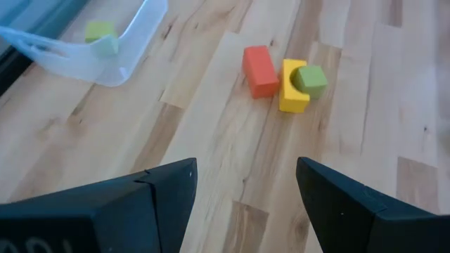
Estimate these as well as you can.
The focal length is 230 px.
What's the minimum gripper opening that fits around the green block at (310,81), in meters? 0.041 m
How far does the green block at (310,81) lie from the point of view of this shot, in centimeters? 27.7 cm
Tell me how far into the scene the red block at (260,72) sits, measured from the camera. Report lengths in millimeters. 281 mm
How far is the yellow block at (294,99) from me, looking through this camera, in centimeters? 26.8 cm
